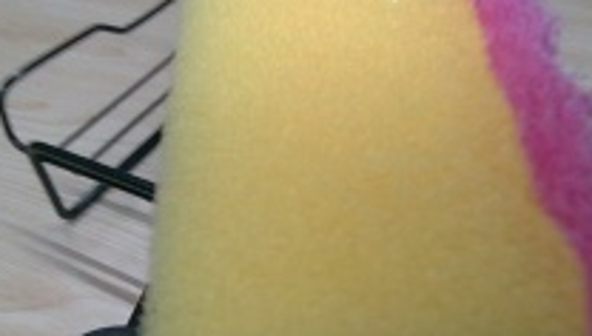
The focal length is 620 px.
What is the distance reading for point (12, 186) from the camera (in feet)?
0.927

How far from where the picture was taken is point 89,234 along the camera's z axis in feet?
0.837

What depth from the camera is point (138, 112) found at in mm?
321

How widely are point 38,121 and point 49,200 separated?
0.065 m

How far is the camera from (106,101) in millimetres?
330

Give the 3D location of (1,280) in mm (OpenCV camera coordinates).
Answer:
(-117, 45, 240)

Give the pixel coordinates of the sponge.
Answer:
[382, 246]

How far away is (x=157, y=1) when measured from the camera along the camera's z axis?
1.354 feet

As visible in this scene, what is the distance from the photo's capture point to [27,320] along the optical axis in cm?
22.4

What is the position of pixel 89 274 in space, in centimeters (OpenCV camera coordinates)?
(-8.1, 4.2, 23.9)

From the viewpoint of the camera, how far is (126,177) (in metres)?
0.211

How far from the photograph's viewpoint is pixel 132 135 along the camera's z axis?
30.6 cm
